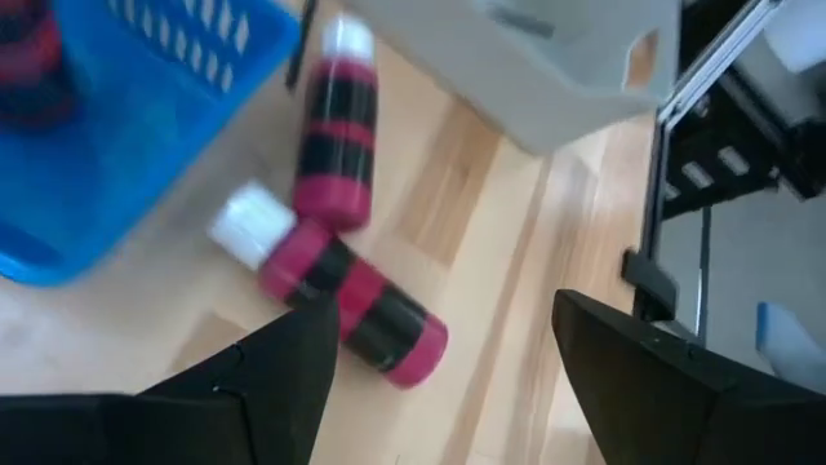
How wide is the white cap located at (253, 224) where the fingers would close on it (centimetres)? Roughly 2.3 centimetres
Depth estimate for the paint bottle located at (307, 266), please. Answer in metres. Roughly 0.150 metres
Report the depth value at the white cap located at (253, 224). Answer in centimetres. Roughly 14.7 centimetres
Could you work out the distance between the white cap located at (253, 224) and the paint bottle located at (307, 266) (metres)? Roughly 0.024 metres
